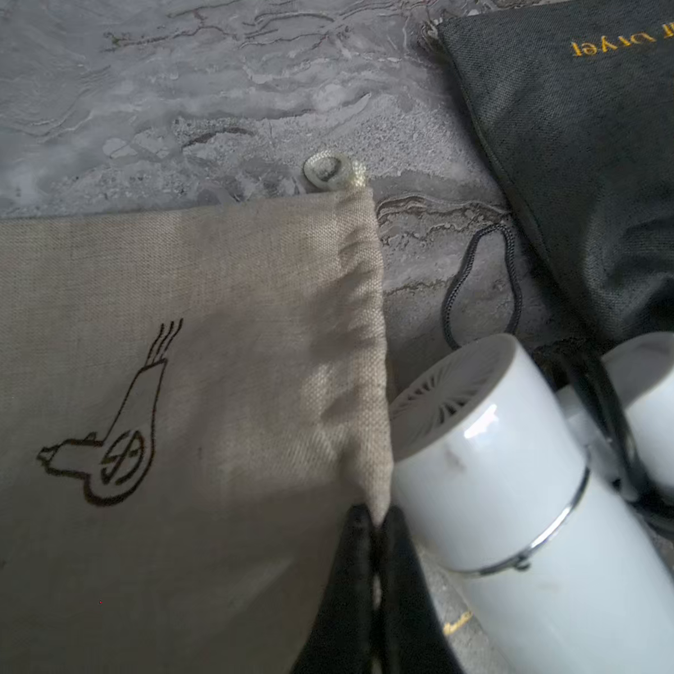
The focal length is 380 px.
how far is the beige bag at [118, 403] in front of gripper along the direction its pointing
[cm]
6.7 centimetres
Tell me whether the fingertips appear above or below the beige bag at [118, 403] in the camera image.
below
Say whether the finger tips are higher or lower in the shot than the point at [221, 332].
lower
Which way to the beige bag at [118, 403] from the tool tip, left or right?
left
